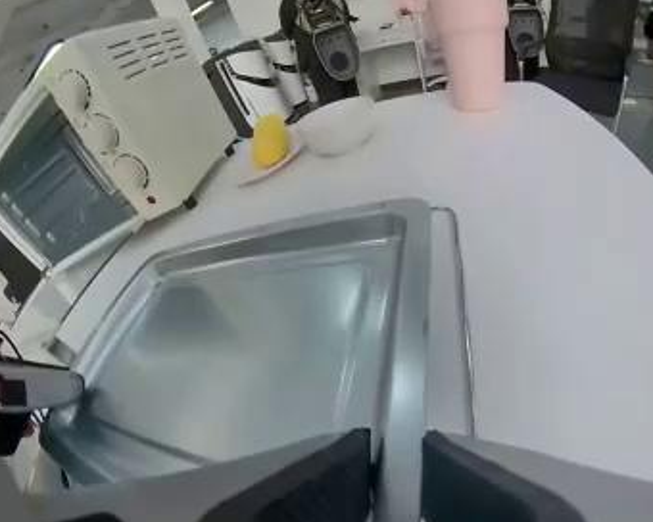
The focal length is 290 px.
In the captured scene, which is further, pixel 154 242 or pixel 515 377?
pixel 154 242

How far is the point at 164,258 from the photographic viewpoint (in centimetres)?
28.2

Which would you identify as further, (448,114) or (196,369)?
(448,114)

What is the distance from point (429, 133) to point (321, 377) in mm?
294

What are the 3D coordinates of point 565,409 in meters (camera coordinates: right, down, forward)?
(0.100, 0.064, 0.085)

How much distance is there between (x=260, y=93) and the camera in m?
2.60

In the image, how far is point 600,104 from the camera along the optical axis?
843 mm

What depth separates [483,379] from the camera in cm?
11.2

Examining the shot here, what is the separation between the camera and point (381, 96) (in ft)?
10.24

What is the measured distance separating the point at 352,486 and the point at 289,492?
1.41 inches

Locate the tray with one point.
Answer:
(260, 336)

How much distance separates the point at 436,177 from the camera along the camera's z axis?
23.9 cm

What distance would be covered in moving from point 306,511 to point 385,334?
0.310 feet

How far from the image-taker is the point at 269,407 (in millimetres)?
147

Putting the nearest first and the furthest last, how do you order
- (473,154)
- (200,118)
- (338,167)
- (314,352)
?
(314,352) → (473,154) → (338,167) → (200,118)

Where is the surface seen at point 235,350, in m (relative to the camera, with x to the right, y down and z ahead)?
(-0.059, 0.055, 0.178)

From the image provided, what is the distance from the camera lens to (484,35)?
0.813ft

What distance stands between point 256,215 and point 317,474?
0.28m
